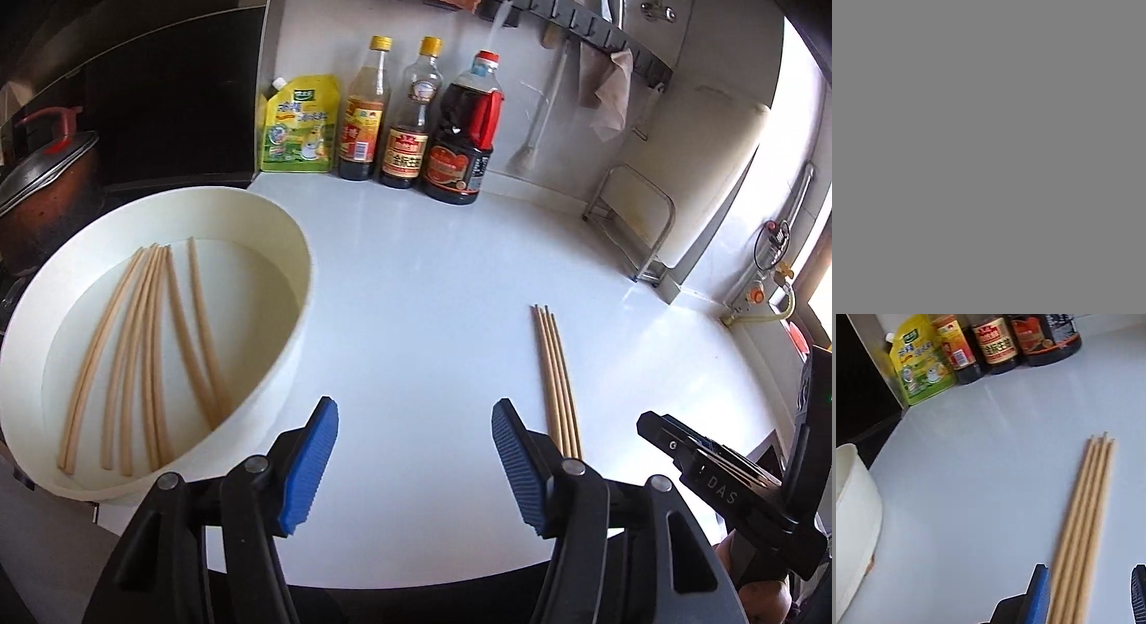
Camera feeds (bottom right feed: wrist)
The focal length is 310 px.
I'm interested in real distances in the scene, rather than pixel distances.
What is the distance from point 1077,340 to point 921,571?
1.355 feet

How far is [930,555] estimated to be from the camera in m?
0.279

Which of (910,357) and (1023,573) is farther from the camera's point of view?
(910,357)

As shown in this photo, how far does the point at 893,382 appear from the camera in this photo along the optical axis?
2.034 feet

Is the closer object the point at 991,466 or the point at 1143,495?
the point at 1143,495

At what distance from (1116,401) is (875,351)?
0.497 m

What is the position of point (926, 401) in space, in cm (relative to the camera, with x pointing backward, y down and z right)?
(-62.7, -13.9, -14.2)

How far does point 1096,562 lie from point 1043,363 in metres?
0.373

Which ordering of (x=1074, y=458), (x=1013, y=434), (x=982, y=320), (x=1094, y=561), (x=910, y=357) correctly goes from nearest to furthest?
1. (x=1094, y=561)
2. (x=1074, y=458)
3. (x=1013, y=434)
4. (x=982, y=320)
5. (x=910, y=357)

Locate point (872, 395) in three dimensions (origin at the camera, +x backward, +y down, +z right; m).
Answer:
(-0.625, -0.160, -0.266)

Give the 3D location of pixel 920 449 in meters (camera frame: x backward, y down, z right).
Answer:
(-0.463, -0.031, -0.110)

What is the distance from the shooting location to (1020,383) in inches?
18.27

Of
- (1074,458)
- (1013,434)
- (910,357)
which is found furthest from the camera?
(910,357)

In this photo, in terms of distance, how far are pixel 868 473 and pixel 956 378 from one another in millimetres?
311

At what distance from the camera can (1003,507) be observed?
276 millimetres

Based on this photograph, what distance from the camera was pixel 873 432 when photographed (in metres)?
0.681

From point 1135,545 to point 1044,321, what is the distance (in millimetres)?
373

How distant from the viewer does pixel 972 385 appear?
55.9 centimetres

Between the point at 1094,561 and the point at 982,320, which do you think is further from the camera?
the point at 982,320

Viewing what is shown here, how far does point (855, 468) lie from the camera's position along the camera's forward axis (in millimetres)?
326

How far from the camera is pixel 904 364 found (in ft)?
2.030

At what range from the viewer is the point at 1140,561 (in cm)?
17.4

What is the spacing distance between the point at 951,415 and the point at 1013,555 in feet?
1.057
